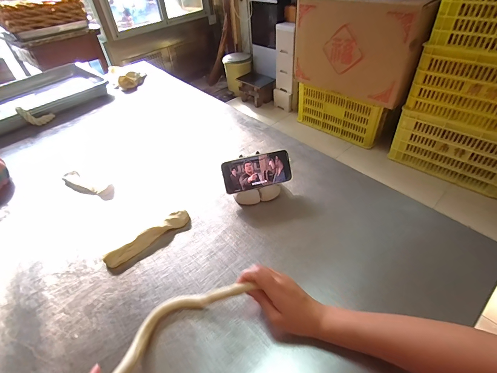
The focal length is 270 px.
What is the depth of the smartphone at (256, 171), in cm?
59.0
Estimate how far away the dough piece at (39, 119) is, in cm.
90.7
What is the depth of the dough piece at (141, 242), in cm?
53.9
